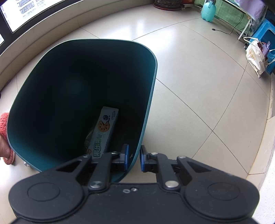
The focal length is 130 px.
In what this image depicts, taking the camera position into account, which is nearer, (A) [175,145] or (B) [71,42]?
(B) [71,42]

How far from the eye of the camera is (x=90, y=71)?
235 millimetres

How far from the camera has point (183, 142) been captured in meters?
0.415

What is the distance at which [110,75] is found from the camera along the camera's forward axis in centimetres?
24.1

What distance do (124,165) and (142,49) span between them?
0.150 metres

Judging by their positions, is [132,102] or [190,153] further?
[190,153]

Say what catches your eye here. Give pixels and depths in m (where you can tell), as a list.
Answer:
- turquoise bottle (208,11)
- blue stool (264,31)
- red slipper (4,127)
- snack box (102,130): 0.342 m
- white bag (256,55)
- cable (223,31)

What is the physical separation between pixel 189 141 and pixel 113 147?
256mm

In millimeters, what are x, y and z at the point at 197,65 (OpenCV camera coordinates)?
(305, -277, 573)

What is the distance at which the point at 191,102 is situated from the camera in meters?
0.481

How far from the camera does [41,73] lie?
17.0 centimetres

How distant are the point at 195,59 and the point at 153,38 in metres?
0.273

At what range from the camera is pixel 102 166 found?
77 mm

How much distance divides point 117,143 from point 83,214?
0.322 m

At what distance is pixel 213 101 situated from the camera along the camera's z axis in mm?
488

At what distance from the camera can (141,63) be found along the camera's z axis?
18.3 cm

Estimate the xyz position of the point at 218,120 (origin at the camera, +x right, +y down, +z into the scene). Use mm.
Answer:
(326, 9, 453)

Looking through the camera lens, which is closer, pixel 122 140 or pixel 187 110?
pixel 122 140
